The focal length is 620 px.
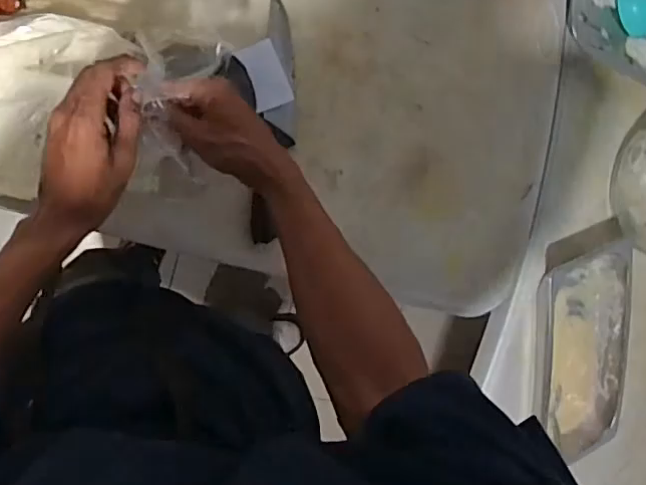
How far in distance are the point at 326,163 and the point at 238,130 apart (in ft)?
0.70

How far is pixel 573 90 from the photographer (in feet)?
2.67

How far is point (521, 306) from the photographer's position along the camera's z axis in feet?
2.74

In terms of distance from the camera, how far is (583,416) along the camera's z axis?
92.6cm

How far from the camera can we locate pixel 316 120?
708 mm

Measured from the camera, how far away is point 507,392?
84.7 centimetres

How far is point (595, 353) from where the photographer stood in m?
0.91

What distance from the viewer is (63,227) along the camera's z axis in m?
0.42

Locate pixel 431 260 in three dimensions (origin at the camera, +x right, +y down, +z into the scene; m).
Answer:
(0.139, 0.025, 0.779)

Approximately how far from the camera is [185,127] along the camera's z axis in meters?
0.51

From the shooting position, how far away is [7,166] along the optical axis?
1.918 feet

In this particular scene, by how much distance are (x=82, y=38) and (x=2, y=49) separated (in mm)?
91

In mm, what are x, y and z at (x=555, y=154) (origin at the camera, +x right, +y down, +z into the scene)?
(333, -104, 817)

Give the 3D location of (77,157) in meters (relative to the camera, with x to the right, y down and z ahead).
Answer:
(-0.176, -0.061, 0.417)
